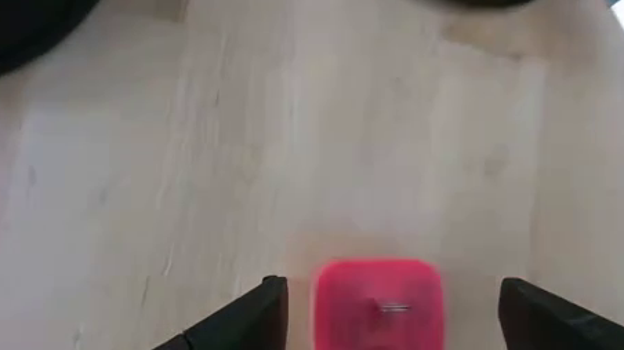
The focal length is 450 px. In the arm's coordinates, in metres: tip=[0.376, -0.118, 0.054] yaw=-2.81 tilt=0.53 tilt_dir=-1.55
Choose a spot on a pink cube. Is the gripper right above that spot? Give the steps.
Pink cube: pixel (380, 321)
Where the gripper would land: (393, 296)
Offset right in the picture ≈ -0.004 m
Offset up in the picture ≈ -0.006 m
Picture right, in the arm's axes = (cos(yaw), sin(yaw)) = (cos(-2.81), sin(-2.81)) = (-0.946, -0.326)
Picture up, in the arm's axes = (-sin(yaw), cos(yaw)) = (0.326, -0.946)
Move = offset right × picture right + offset up × picture up = -0.004 × (-0.946, -0.326) + (-0.006) × (0.326, -0.946) = (0.002, 0.007) m
Target = tip + move = (0.376, -0.118) + (0.002, 0.007) = (0.378, -0.111) m
Length of the move = √(0.002² + 0.007²) = 0.007 m
Lined up (within 0.02 m)? 0.007 < 0.02, so yes
